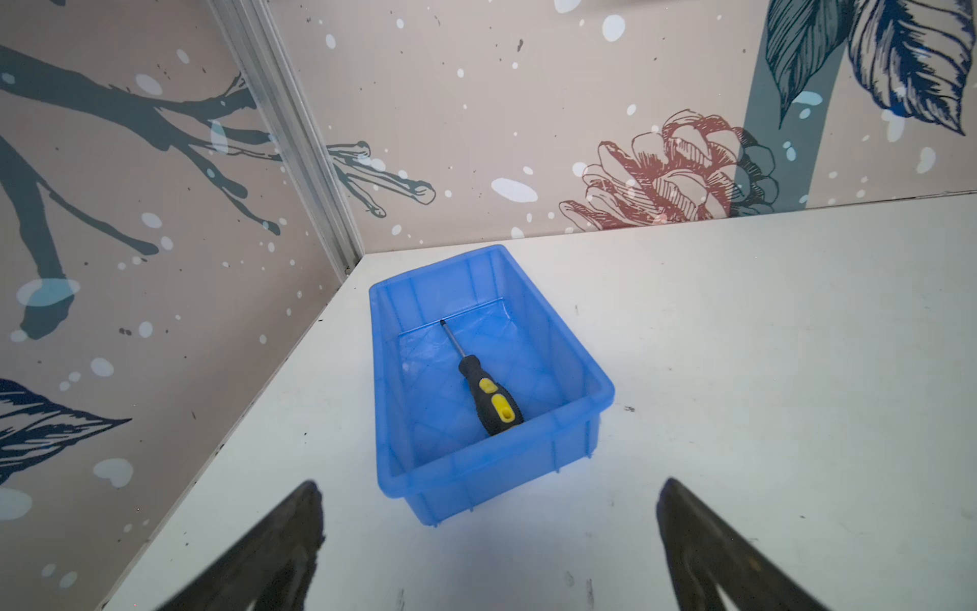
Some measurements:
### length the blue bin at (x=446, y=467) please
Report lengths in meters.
0.195 meters

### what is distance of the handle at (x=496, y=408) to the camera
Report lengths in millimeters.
229 millimeters

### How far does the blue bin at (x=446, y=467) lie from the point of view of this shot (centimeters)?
17.1 centimeters

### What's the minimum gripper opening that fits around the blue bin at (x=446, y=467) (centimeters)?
13.1 centimeters

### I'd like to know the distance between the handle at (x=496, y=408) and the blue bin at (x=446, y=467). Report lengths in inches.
2.5 inches

